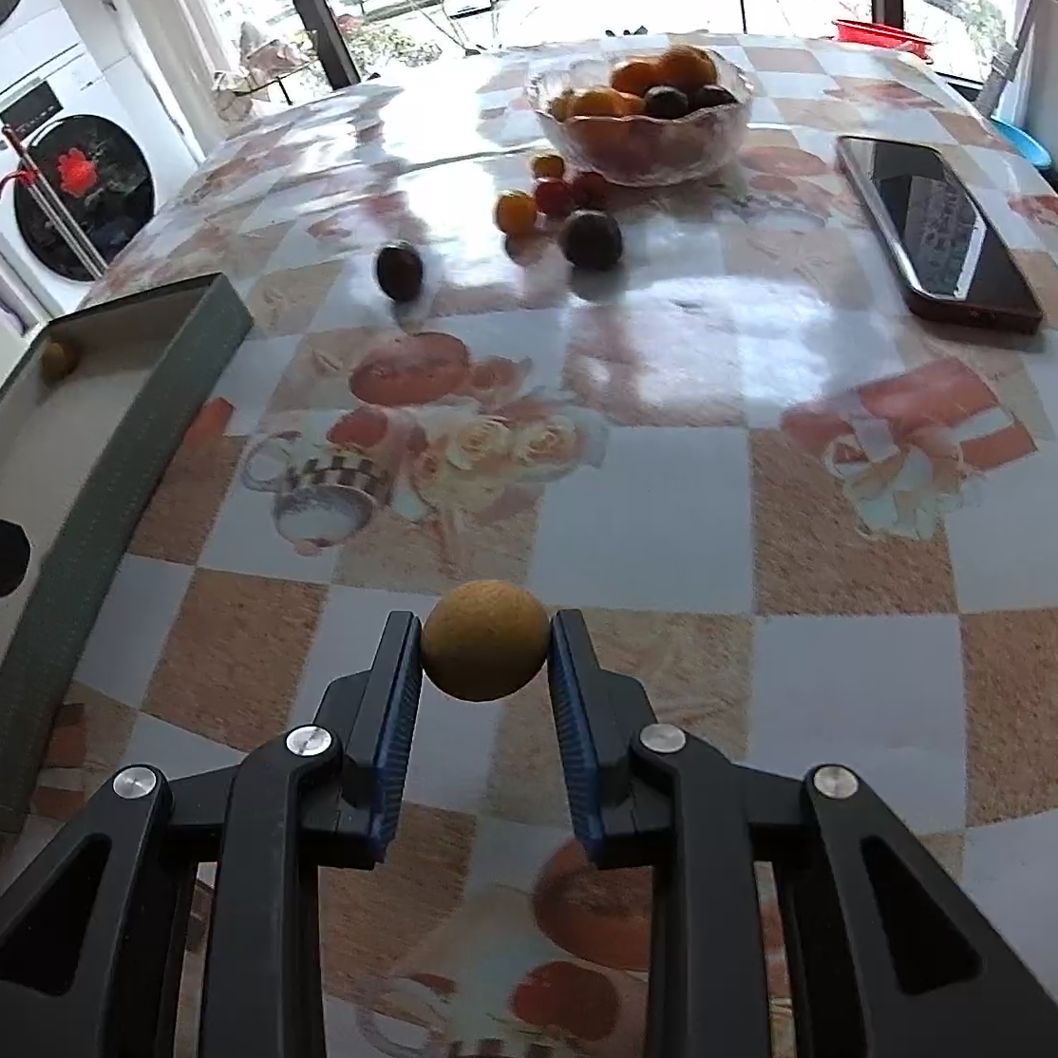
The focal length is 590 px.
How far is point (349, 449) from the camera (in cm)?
22.1
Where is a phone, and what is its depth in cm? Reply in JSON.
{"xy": [938, 235], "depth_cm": 19.3}
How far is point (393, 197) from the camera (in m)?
0.34
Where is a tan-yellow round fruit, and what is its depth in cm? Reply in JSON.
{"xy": [487, 640], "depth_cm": 10.6}
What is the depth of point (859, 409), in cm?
16.9
